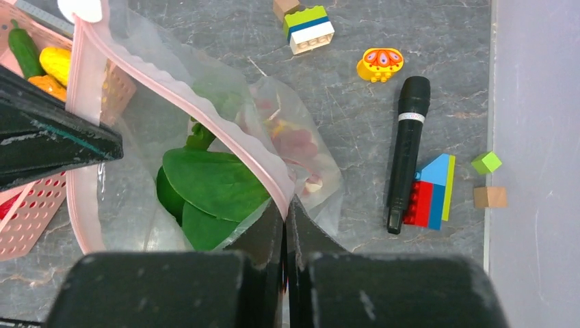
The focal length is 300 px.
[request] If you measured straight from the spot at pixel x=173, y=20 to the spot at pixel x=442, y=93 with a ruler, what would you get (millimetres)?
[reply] 446 millimetres or so.
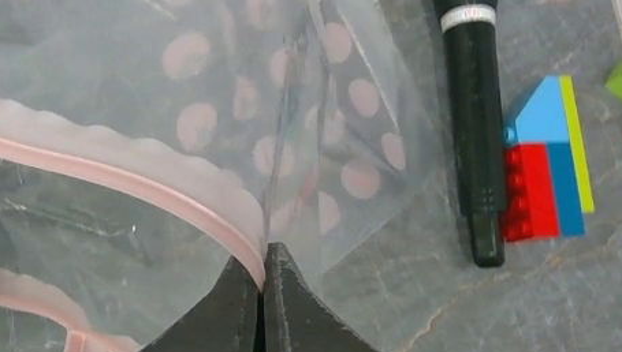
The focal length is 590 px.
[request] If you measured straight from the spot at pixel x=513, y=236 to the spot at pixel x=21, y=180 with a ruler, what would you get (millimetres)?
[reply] 315 millimetres or so.
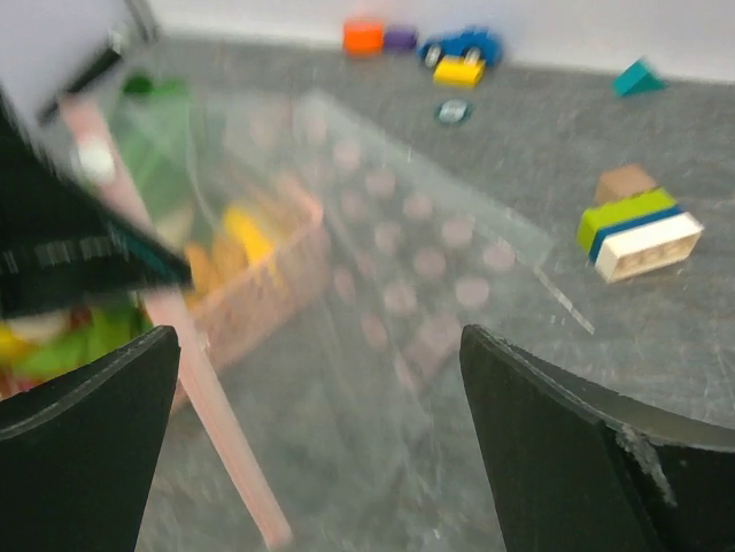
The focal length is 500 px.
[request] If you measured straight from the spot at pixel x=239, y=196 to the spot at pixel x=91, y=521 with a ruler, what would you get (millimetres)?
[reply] 383 millimetres or so.
